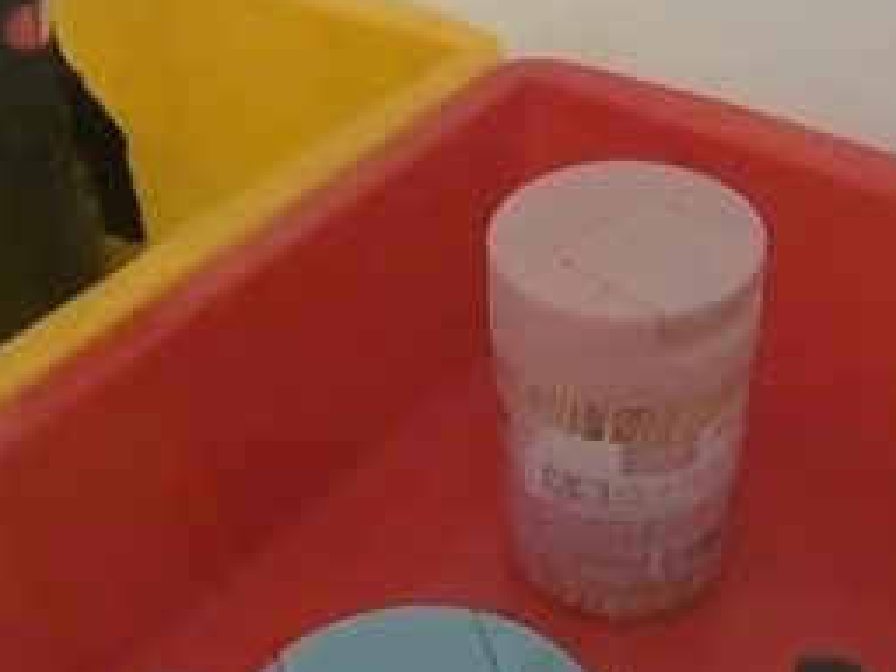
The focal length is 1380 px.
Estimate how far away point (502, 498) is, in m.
0.308
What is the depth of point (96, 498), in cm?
25.4
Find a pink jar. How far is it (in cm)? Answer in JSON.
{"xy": [624, 264], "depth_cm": 23.8}
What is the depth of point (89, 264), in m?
0.346
